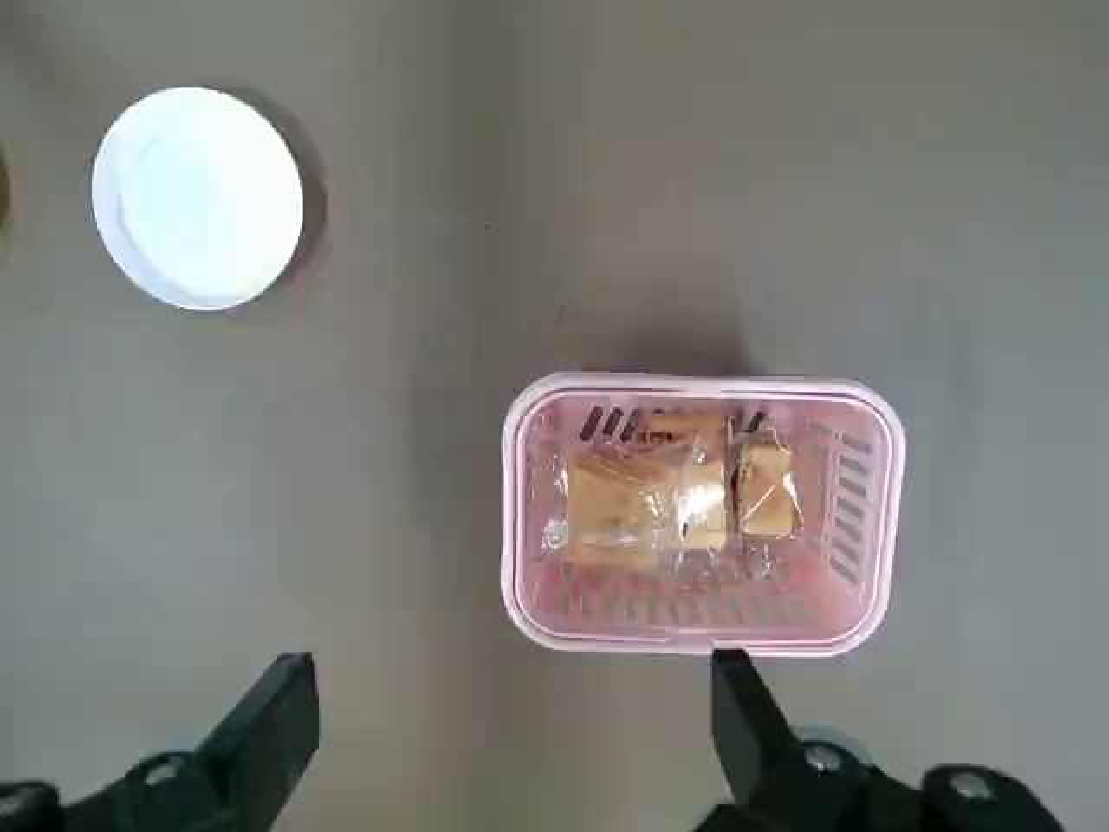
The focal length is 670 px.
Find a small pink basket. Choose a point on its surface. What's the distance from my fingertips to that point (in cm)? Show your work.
Where the fingertips would meet: pixel (519, 654), depth ≈ 15.6 cm
Small pink basket: pixel (825, 602), depth ≈ 49.6 cm
Forward = object depth - fingertip depth = 49.6 - 15.6 = 34.0 cm
Right of the fingertips ≈ 20.8 cm
Down from the fingertips ≈ 8.1 cm
Total distance = √(forward² + right² + down²) = √(34.0² + 20.8² + 8.1²) = 40.7 cm
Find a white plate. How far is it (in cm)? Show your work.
Pixel: (198, 200)
Edges: (118, 119), (276, 277)
Size in the image = √((276 - 118)² + (277 - 119)²) = 223 px
Real size ≈ 18.6 cm
Distance = focal length × real size / size in the image = 670 × 18.6 / 223 = 55.9 cm
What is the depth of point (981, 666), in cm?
63.8
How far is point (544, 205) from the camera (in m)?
0.583
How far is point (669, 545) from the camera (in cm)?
51.6
